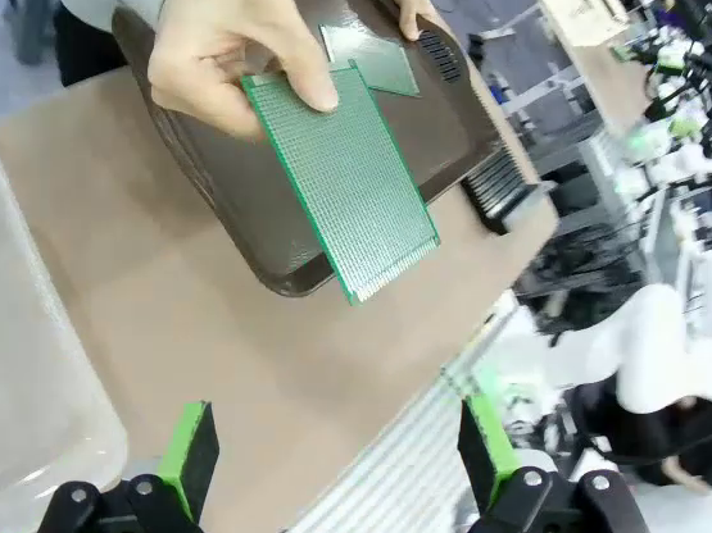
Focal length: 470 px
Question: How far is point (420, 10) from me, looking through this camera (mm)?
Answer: Around 528 millimetres.

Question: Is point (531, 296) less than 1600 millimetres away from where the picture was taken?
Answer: No

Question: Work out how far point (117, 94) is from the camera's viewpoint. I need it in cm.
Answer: About 49.2 centimetres.

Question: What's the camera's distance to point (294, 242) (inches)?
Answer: It's 14.4 inches away.

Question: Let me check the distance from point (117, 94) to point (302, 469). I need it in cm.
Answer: 51.8 centimetres or so.

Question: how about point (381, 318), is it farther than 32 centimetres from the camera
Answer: Yes

